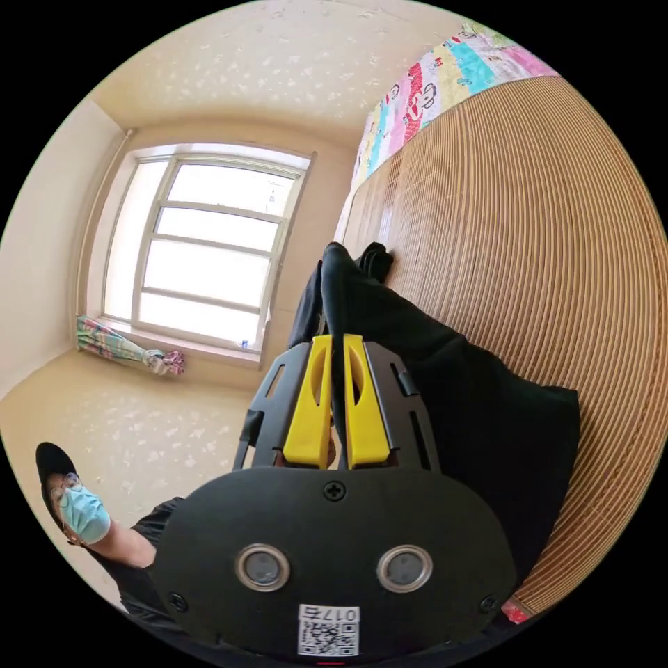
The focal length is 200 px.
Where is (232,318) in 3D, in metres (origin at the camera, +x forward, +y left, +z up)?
(1.595, 0.917, 0.211)

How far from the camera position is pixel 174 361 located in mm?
1278

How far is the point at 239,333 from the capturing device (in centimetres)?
164.9

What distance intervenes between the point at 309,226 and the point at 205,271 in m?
0.968

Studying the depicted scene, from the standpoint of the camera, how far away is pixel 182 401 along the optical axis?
3.862ft

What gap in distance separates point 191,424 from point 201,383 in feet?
1.797

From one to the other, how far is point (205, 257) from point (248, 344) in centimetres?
87.3

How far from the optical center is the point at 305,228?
4.381 feet

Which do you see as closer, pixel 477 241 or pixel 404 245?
pixel 477 241

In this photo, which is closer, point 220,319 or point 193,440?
point 193,440

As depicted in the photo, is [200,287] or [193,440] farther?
[200,287]

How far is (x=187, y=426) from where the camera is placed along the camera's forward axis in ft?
3.240

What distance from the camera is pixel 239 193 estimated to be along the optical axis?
1309 millimetres

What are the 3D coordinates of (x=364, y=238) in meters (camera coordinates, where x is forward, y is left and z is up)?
(0.657, -0.106, 0.380)

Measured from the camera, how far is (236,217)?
1.361 m

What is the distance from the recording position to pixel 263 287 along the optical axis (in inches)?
61.65

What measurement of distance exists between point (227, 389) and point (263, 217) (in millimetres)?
1511

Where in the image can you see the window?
(209,243)

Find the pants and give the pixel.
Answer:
(445, 389)
